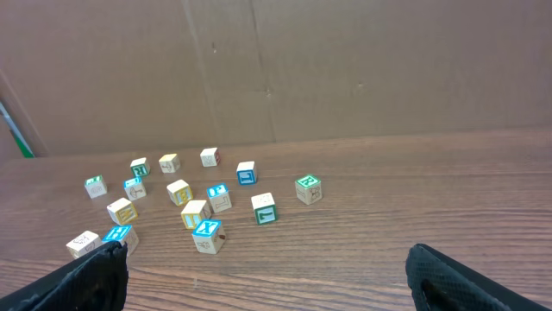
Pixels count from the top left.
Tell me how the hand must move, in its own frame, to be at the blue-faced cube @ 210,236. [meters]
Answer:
Measured from the fingertips in the tool frame, the blue-faced cube @ 210,236 lies 0.080 m left, 0.165 m down and 0.201 m forward.
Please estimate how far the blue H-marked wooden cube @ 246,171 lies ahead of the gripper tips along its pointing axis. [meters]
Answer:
Measured along the approach axis, the fingertips are short of the blue H-marked wooden cube @ 246,171 by 0.359 m.
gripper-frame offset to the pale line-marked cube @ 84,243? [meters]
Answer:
The hand-frame displacement from the fingertips to the pale line-marked cube @ 84,243 is 0.255 m left, 0.192 m down and 0.217 m forward.
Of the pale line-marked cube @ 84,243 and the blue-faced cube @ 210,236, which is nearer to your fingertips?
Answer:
Checking the pale line-marked cube @ 84,243 against the blue-faced cube @ 210,236, the one nearer my gripper is the blue-faced cube.
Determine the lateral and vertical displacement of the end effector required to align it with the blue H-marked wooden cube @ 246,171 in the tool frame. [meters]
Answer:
In the gripper frame, pointing the fingers straight at the blue H-marked wooden cube @ 246,171 calls for a shift of 0.050 m left and 0.158 m down.
